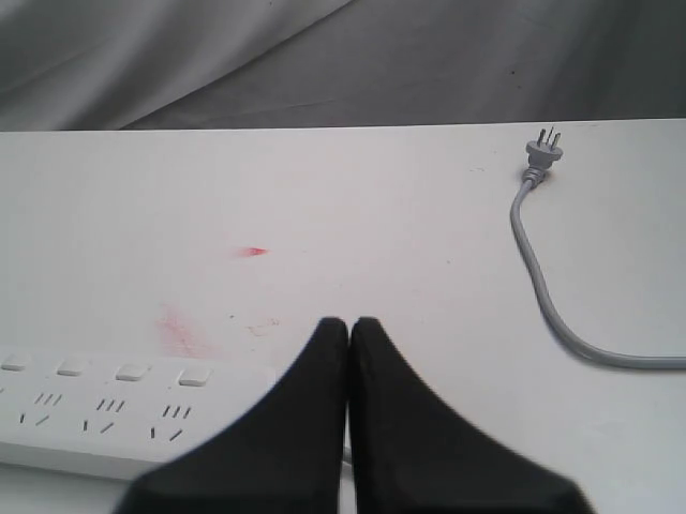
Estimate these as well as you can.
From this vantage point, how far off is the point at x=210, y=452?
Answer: 6.4 cm
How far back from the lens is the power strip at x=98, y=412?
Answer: 30.8 cm
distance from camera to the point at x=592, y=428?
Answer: 28.9 cm
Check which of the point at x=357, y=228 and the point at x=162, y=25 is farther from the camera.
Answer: The point at x=162, y=25
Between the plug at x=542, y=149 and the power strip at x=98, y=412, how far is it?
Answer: 43.3 cm
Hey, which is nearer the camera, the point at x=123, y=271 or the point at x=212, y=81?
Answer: The point at x=123, y=271
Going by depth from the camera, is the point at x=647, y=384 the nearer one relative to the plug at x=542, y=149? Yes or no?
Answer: Yes
